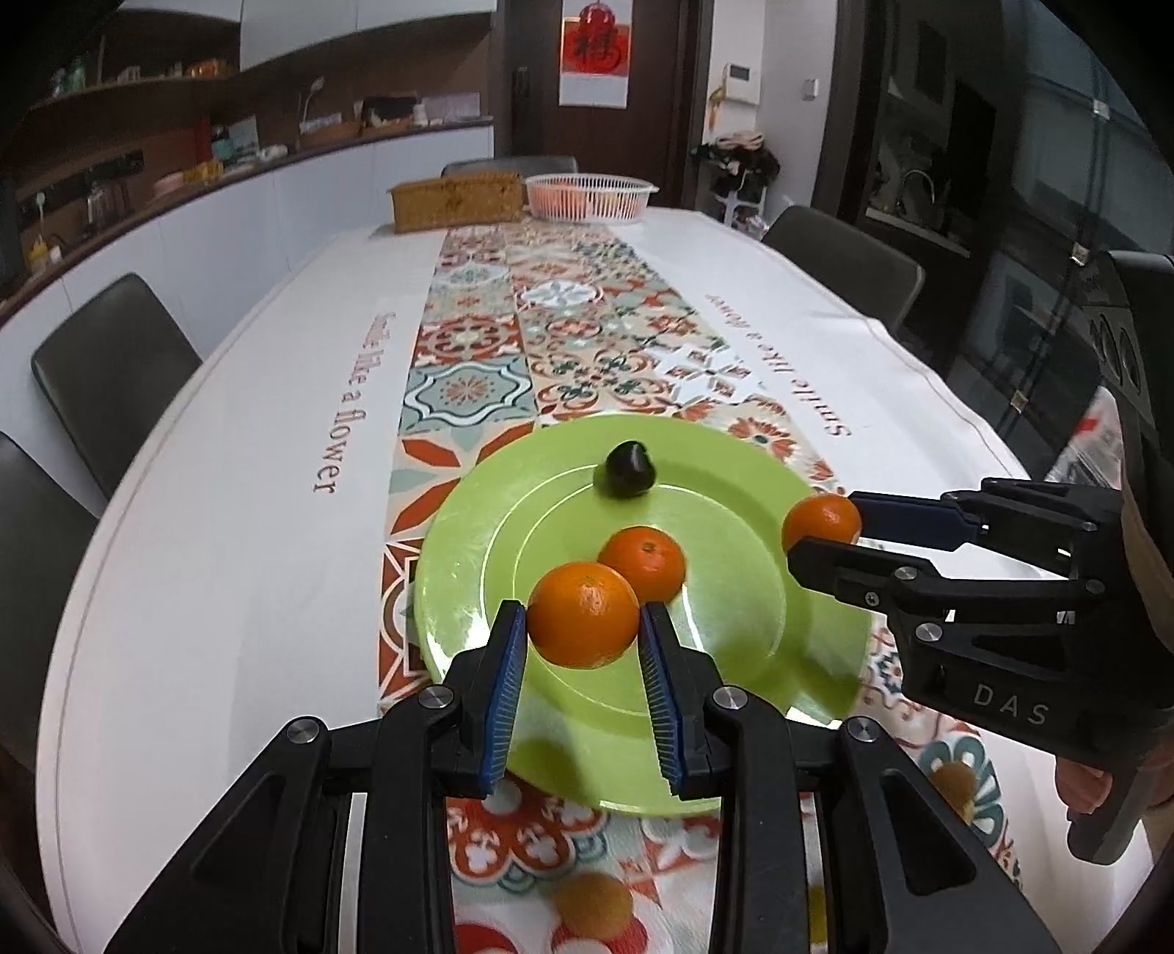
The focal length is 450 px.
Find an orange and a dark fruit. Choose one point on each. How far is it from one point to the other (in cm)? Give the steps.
Orange: pixel (583, 616), depth ~ 11.0 cm
Dark fruit: pixel (627, 470), depth ~ 23.7 cm
Difference across the image ~ 5.0 cm
Depth difference = 23.7 - 11.0 = 12.7 cm
Total distance = sqrt(difference across the image**2 + depth difference**2) = sqrt(5.0**2 + 12.7**2) = 13.6 cm
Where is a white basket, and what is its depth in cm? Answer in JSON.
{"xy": [591, 197], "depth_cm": 69.3}
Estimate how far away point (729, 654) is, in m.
0.19
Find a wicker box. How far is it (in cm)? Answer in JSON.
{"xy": [456, 199], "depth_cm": 68.8}
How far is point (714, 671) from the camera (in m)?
0.09
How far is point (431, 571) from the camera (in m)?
0.19
